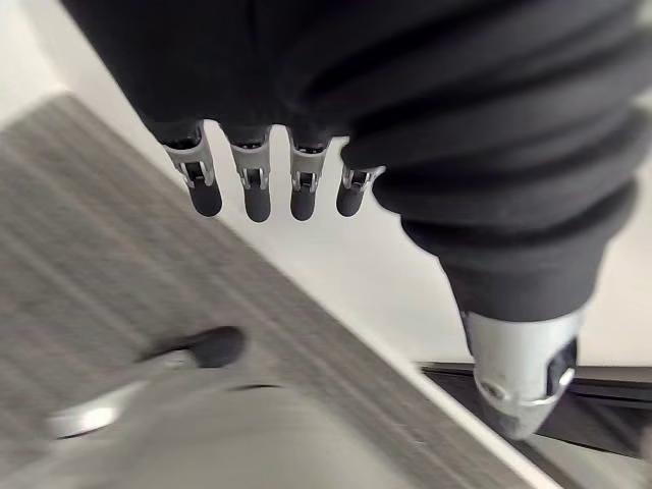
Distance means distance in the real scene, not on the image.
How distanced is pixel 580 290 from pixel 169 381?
45.1 centimetres

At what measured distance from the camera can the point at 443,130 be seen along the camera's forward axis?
5.9cm

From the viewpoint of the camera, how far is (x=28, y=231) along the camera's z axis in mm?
522

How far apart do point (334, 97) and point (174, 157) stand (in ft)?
0.298

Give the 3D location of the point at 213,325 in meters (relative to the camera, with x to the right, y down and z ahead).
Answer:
(-0.237, 0.141, 0.599)

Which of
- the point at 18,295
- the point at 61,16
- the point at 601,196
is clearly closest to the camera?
the point at 601,196

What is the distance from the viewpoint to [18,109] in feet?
1.777

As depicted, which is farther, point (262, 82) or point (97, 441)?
point (97, 441)

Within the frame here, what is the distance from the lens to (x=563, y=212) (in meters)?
0.064

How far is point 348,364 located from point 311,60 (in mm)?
686

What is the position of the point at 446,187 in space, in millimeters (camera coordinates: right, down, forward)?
(25, -14, 68)

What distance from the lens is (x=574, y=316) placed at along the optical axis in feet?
0.267

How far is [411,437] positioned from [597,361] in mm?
538

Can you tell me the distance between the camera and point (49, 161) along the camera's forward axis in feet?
1.831

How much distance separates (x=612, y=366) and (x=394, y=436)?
0.531 metres

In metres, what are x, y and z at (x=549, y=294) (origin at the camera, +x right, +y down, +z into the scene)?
(0.053, 0.010, 0.076)

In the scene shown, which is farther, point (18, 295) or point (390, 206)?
point (18, 295)

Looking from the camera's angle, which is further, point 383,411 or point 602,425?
point 383,411

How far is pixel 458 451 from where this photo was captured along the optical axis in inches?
29.12

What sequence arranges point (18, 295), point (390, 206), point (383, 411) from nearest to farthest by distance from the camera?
point (390, 206)
point (18, 295)
point (383, 411)

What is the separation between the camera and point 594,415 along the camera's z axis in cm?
31.7

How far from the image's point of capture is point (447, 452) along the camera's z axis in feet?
2.386

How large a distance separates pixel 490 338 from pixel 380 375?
0.669 m
